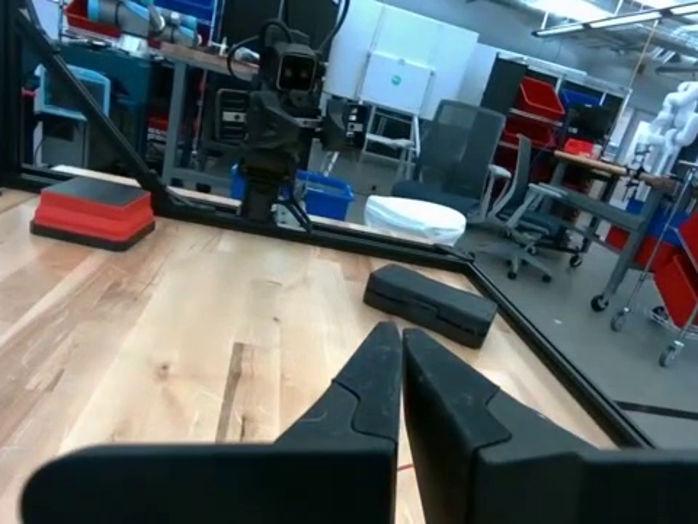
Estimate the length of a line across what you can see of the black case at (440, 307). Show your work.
Physical size ≈ 15.5 cm
Opposite edges: (369, 278), (489, 327)
Size in the image = √((489 - 369)² + (327 - 278)²) = 130 px
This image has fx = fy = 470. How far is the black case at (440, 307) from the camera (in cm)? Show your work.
Distance = focal length · physical size / size in the image = 470 · 15.5 / 130 = 56.0 cm
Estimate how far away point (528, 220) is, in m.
3.620
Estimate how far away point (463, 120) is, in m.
3.095
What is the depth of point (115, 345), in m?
0.392
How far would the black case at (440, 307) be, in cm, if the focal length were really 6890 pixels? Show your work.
Distance = focal length · physical size / size in the image = 6890 · 15.5 / 130 = 821.5 cm
